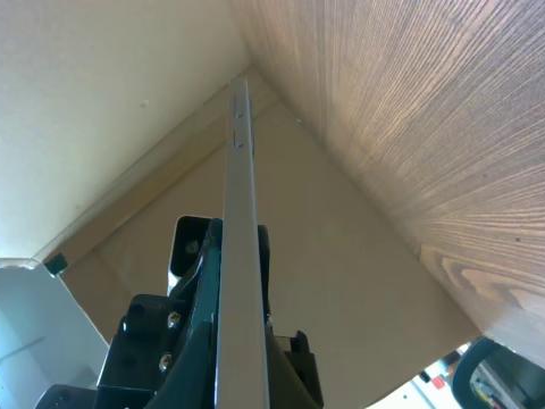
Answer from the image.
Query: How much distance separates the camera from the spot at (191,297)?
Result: 16.4 centimeters
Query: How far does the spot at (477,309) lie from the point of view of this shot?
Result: 71.5 centimeters
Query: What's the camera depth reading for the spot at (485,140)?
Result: 30.2 centimeters
